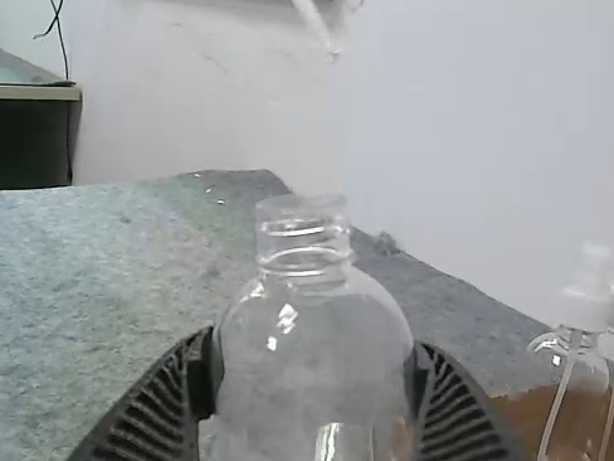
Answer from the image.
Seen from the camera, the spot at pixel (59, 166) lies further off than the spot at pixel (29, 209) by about 88.8 cm.
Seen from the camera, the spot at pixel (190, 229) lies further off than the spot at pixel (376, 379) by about 53.7 cm.
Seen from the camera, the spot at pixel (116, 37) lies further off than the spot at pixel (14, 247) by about 57.8 cm.
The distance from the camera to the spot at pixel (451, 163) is 60.3 cm.
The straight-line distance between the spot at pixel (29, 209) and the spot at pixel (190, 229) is 17.6 cm.
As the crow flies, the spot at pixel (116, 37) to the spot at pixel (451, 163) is 81.4 cm.
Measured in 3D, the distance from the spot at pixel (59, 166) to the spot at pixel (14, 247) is 105.5 cm.
